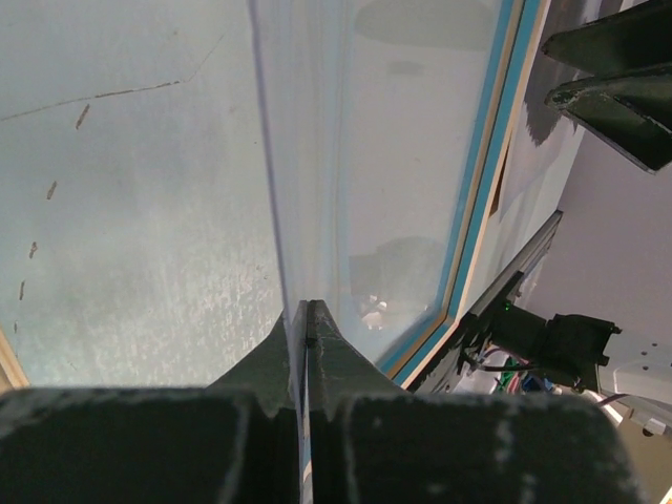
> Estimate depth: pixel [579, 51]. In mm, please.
~311 mm.
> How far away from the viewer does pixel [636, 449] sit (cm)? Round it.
~111 cm.
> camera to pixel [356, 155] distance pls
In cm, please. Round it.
~21 cm.
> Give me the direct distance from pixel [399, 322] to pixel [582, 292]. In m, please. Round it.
~0.68 m.
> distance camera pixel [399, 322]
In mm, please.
~348 mm.
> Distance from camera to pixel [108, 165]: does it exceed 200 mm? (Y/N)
N.
